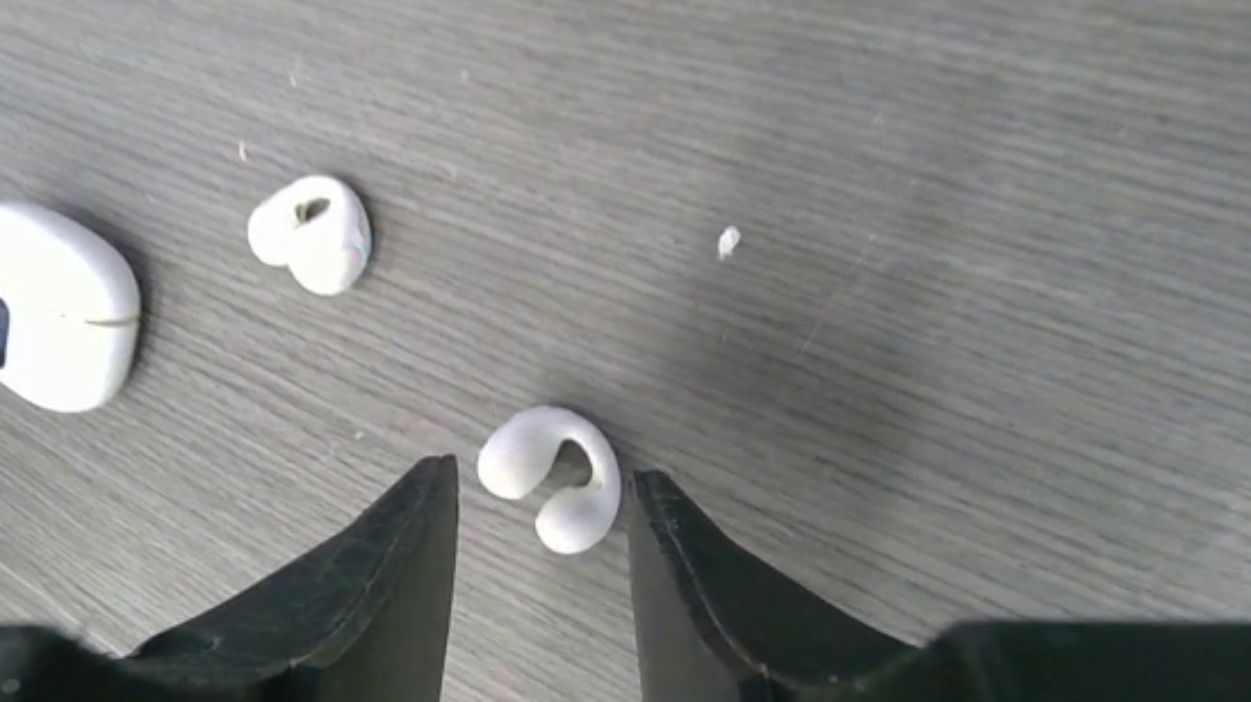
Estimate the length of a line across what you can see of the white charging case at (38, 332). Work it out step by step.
Real span ≈ 4.5 cm
Endpoints: (26, 398), (62, 215)
Span in pixels = √((62 − 26)² + (398 − 215)²) = 187 px
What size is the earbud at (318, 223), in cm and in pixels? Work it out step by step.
Real span ≈ 2.1 cm
Endpoints: (289, 270), (343, 183)
Span in pixels = √((343 − 289)² + (270 − 183)²) = 102 px
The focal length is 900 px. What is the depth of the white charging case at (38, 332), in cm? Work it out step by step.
Depth = focal length × real span / span in pixels = 900 × 4.5 / 187 = 21.7 cm
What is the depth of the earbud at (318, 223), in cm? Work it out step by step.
Depth = focal length × real span / span in pixels = 900 × 2.1 / 102 = 18.5 cm
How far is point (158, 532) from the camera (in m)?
0.231
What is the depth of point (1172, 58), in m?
0.121
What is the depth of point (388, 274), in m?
0.186
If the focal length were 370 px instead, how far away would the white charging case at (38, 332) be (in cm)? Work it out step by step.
Depth = focal length × real span / span in pixels = 370 × 4.5 / 187 = 8.9 cm
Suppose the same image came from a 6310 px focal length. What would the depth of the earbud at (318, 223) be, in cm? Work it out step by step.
Depth = focal length × real span / span in pixels = 6310 × 2.1 / 102 = 129.9 cm
